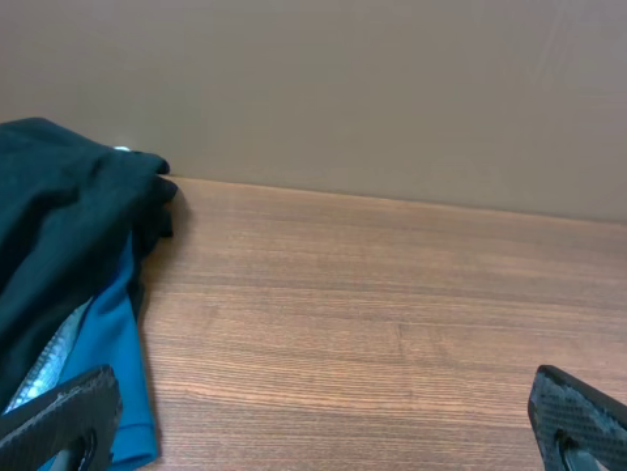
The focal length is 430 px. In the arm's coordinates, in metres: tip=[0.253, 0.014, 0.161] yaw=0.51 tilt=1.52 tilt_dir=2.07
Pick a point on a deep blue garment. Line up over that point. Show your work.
Deep blue garment: pixel (119, 353)
Going straight down, the gripper lands: below the image
Offset right in the image ≈ -0.128 m
Offset up in the image ≈ 0.152 m
Image right, in the arm's axes = (cos(yaw), sin(yaw)) = (cos(0.51), sin(0.51)) = (0.873, 0.488)
Image up, in the arm's axes = (-sin(yaw), cos(yaw)) = (-0.488, 0.873)
Move = offset right × image right + offset up × image up = -0.128 × (0.873, 0.488) + 0.152 × (-0.488, 0.873) = (-0.186, 0.070) m
New position = tip + move = (0.253, 0.014) + (-0.186, 0.070) = (0.067, 0.084) m
Length of the move = √((-0.186)² + 0.070²) = 0.199 m
Already lined up (within 0.02 m)? 0.199 ≥ 0.02, so no
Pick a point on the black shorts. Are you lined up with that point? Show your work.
Black shorts: pixel (0, 249)
Going straight down, the gripper lands: below the image
Offset right in the image ≈ -0.210 m
Offset up in the image ≈ 0.175 m
Image right, in the arm's axes = (cos(yaw), sin(yaw)) = (cos(0.51), sin(0.51)) = (0.873, 0.488)
Image up, in the arm's axes = (-sin(yaw), cos(yaw)) = (-0.488, 0.873)
Move = offset right × image right + offset up × image up = -0.210 × (0.873, 0.488) + 0.175 × (-0.488, 0.873) = (-0.269, 0.050) m
New position = tip + move = (0.253, 0.014) + (-0.269, 0.050) = (-0.016, 0.064) m
Length of the move = √((-0.269)² + 0.050²) = 0.274 m
Lined up (within 0.02 m)? 0.274 ≥ 0.02, so no
